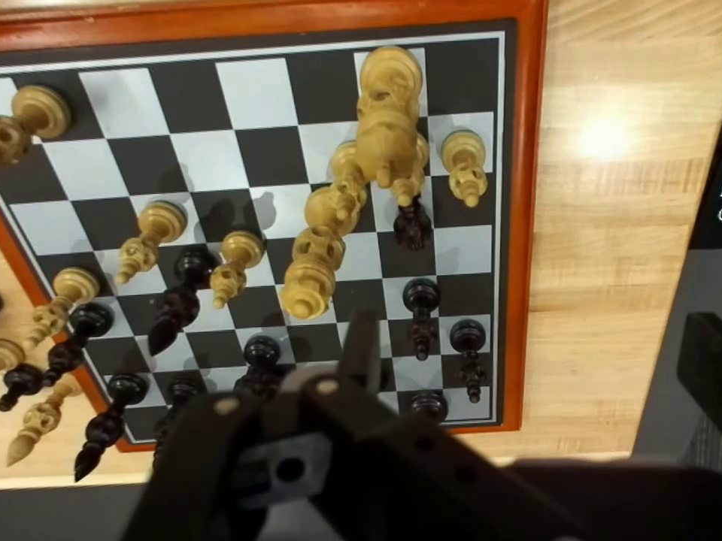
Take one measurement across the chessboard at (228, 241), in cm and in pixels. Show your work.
Actual size ≈ 35.3 cm
Opposite edges: (7, 256), (510, 224)
Apparent size = √((510 − 7)² + (256 − 224)²) = 504 px
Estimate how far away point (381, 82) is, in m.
0.31
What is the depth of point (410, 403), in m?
0.47
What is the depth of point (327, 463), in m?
0.11
